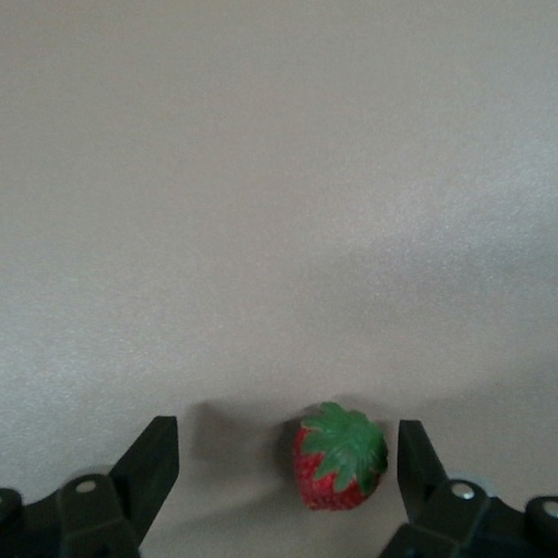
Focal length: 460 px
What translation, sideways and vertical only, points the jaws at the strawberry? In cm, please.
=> right: 1.8 centimeters, then up: 1.5 centimeters
